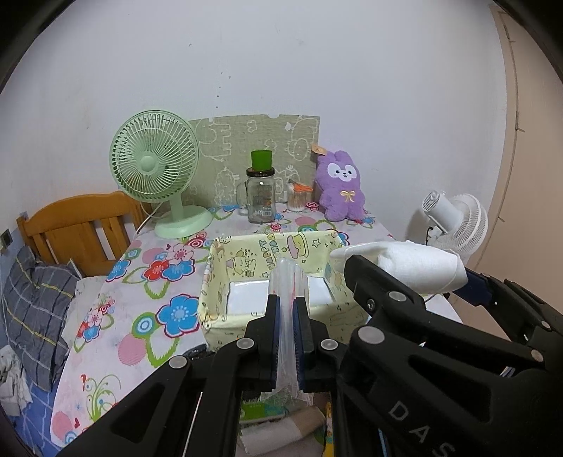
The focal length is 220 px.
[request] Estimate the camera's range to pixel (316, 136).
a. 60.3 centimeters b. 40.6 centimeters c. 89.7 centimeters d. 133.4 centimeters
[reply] a
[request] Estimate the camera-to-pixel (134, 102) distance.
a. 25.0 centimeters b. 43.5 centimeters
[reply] b
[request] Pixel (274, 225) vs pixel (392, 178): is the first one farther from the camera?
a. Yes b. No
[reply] b
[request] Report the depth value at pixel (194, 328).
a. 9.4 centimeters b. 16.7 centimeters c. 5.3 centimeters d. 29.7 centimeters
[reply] d
